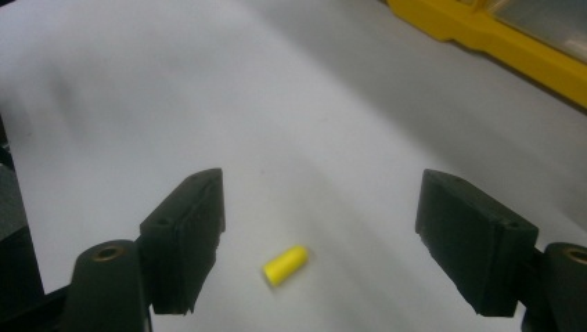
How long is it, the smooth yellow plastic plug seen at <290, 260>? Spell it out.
one inch
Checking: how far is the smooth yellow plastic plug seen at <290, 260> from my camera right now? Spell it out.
six inches
